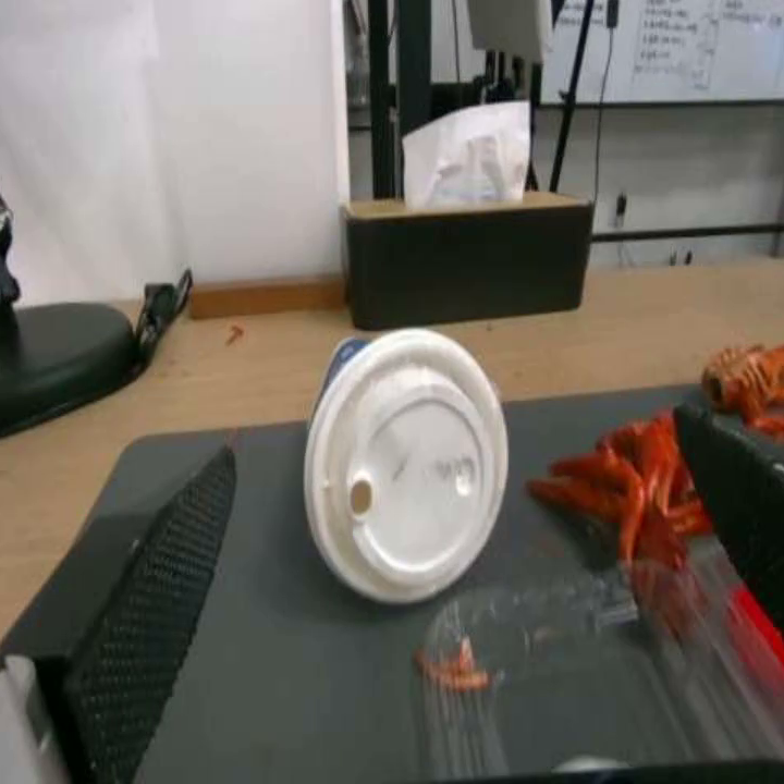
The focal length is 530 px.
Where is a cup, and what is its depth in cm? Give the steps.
Position in the image: (404, 462)
Edge pixels: (303, 467), (507, 467)
Span in pixels = 507 - 303 = 204 px
Real span ≈ 8.7 cm
Distance from the camera = focal length · real span / span in pixels = 530 · 8.7 / 204 = 22.6 cm
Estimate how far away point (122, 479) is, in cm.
31.6
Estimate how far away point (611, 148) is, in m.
2.64
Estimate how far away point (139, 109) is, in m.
0.51
